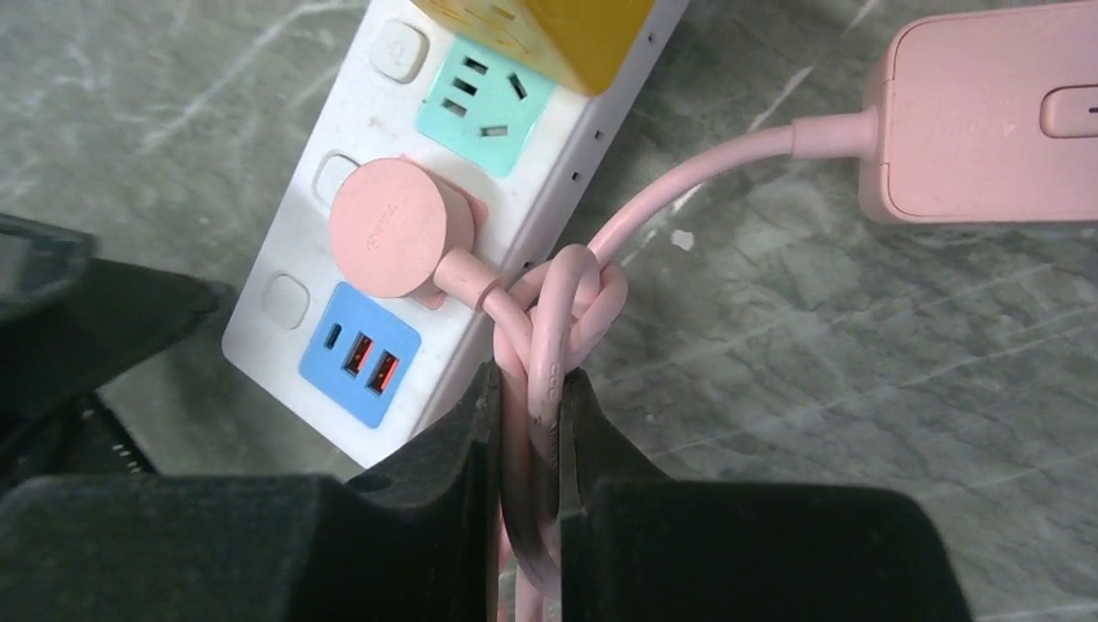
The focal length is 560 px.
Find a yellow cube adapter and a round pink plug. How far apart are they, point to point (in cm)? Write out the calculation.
Yellow cube adapter: pixel (570, 38), depth ≈ 12.0 cm
Round pink plug: pixel (402, 217), depth ≈ 14.2 cm
Offset in the image plane ≈ 5.5 cm
Depth offset = 14.2 - 12.0 = 2.2 cm
Total distance = √(offset in the image plane² + depth offset²) = √(5.5² + 2.2²) = 5.9 cm
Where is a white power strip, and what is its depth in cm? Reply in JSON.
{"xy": [364, 130], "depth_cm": 16.3}
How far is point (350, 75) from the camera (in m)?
0.164
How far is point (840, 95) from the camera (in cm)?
16.2
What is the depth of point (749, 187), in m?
0.172
